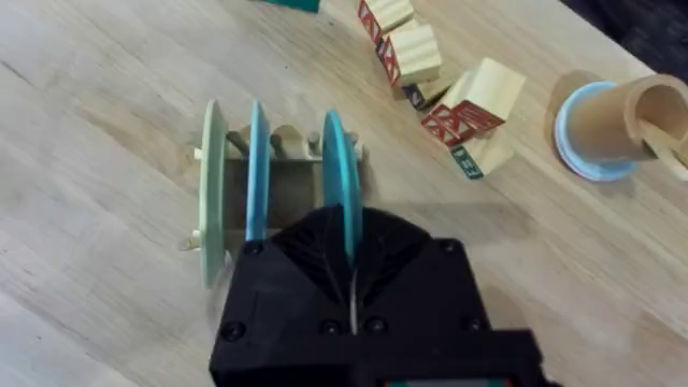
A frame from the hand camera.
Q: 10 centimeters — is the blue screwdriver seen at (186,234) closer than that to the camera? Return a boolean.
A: no blue screwdriver in view
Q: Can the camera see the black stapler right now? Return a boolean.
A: false
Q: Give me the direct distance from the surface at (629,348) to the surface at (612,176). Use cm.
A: about 14.5 centimeters
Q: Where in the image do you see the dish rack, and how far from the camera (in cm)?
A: (282,176), 31.1 centimeters
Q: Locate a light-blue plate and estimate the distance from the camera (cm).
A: (256,167), 20.0 centimeters
